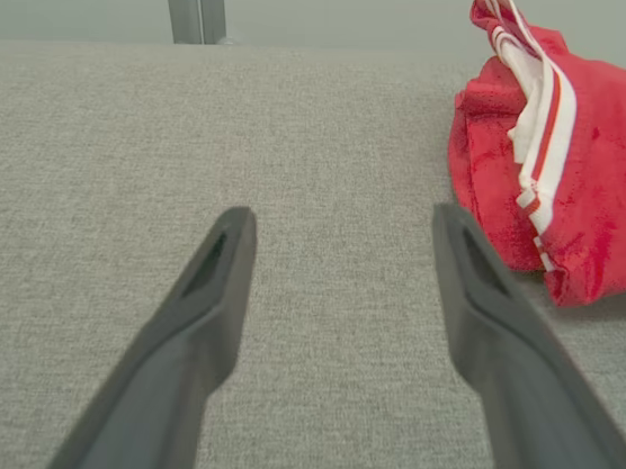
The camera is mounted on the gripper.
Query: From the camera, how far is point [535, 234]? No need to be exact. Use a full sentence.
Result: Relative to the camera, point [535, 234] sits at a depth of 9in.
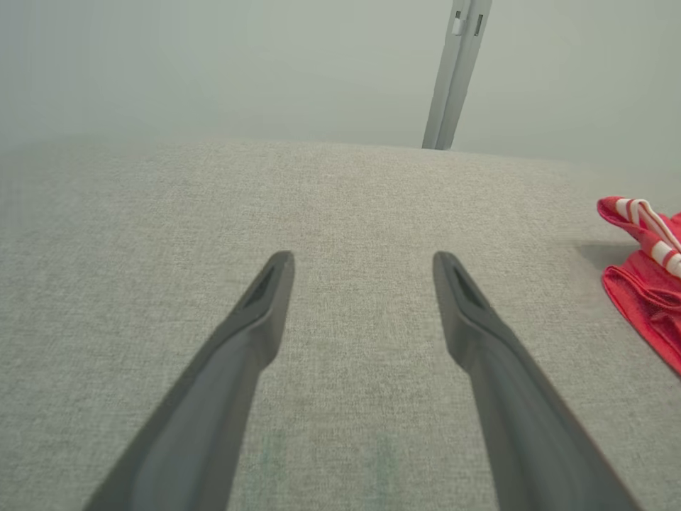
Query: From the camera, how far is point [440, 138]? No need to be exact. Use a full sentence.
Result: Relative to the camera, point [440, 138] sits at a depth of 29in.
